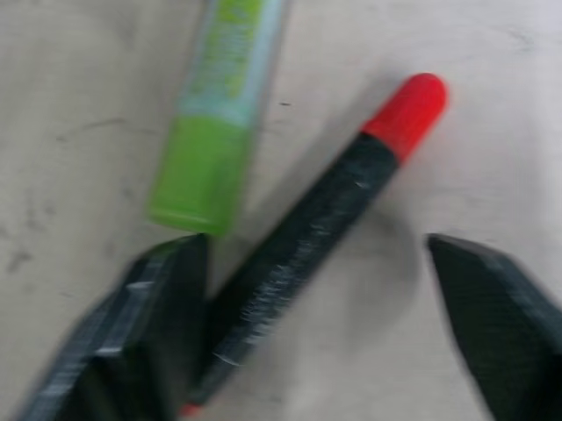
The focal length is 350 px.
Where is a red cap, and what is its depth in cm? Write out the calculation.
Pixel: (411, 114)
Endpoints: (392, 97), (429, 128)
Apparent span = sqrt((429 - 392)^2 + (128 - 97)^2) = 48 px
Physical span: about 1.5 cm
Depth = focal length * physical span / apparent span = 350 * 1.5 / 48 = 10.9 cm
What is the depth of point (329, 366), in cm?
9.4
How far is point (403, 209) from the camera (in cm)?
10.7
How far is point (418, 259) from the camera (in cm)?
10.3
